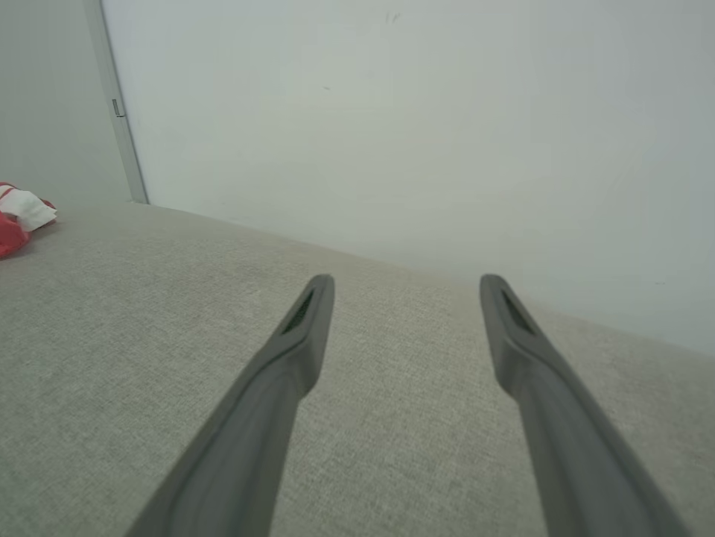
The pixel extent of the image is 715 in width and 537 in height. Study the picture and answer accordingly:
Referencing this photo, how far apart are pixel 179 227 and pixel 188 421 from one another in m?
0.321

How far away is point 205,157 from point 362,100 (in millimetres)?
391

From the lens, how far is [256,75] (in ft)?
2.009

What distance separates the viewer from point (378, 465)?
0.533 feet

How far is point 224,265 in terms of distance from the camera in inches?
13.86

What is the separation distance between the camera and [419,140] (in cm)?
49.6

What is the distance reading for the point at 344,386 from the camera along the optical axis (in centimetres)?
20.6

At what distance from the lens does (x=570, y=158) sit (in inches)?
15.69

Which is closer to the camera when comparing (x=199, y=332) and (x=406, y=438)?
(x=406, y=438)

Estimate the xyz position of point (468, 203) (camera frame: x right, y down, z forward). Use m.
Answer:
(0.154, -0.091, 0.488)

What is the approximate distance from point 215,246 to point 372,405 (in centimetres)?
27.3

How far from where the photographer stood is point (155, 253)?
375 mm

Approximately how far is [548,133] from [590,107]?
0.050m

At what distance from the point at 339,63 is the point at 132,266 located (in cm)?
38.6

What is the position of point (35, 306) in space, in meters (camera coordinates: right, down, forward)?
(-0.233, 0.027, 0.283)

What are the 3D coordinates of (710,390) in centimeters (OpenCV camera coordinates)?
(22.8, 8.0, 20.3)

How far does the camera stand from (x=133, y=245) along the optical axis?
0.392m

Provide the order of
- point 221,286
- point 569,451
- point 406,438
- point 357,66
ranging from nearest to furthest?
point 569,451 → point 406,438 → point 221,286 → point 357,66

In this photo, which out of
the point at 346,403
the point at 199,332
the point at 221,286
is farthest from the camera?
the point at 221,286

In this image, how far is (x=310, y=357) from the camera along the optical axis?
0.285ft

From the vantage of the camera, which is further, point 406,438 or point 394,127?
point 394,127

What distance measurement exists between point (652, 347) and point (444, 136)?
346 millimetres
